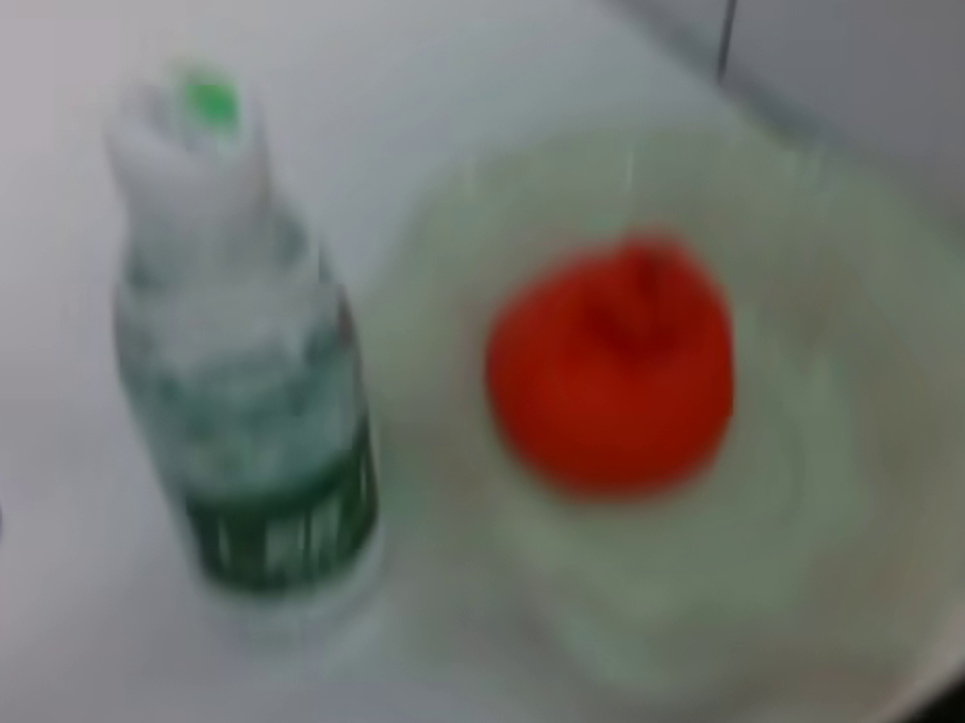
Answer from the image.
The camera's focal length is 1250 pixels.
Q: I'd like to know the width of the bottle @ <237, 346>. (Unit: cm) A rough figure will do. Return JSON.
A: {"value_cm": 6}
